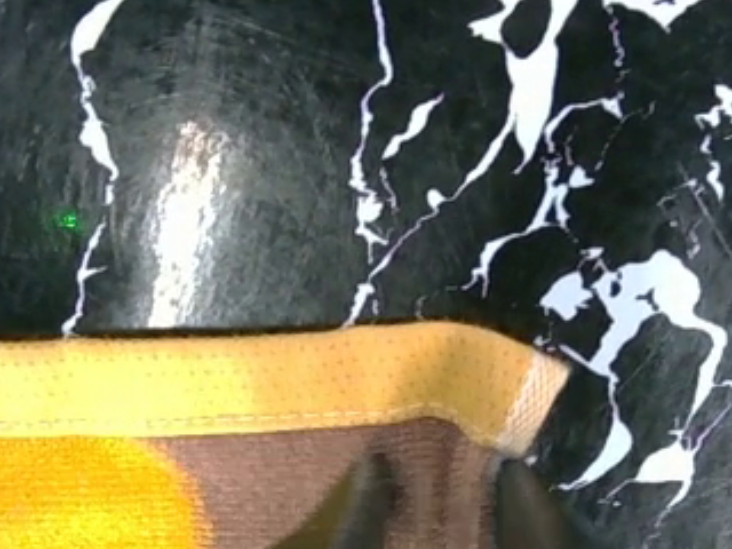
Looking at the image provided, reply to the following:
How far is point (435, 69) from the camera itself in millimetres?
137

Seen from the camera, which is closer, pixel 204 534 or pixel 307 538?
pixel 307 538

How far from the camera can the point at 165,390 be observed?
0.496 ft

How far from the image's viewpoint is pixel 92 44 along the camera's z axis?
14.4cm

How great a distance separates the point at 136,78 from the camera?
0.472ft

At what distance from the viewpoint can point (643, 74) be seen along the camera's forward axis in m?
0.13

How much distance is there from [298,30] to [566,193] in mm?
47

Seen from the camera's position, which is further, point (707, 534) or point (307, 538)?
point (707, 534)

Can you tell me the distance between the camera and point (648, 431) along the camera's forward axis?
14.3cm

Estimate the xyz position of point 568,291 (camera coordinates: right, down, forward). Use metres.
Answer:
(0.032, 0.003, 0.141)

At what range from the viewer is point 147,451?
0.504 feet

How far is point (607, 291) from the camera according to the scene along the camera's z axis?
14.0 cm

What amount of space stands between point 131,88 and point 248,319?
0.04 m

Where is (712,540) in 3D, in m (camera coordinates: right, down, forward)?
(0.059, 0.045, 0.145)

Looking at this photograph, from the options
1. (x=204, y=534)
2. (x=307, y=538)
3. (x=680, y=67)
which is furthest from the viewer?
(x=204, y=534)

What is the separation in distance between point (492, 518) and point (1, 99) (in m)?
0.10

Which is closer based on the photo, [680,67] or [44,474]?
[680,67]

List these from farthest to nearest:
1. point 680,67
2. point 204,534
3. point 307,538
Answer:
point 204,534 → point 680,67 → point 307,538

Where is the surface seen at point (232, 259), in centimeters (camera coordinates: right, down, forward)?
(-2.1, -0.2, 14.7)

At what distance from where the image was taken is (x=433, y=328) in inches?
5.66

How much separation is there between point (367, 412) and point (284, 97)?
0.169 feet

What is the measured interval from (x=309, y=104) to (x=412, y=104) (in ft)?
0.05

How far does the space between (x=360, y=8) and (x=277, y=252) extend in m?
0.04
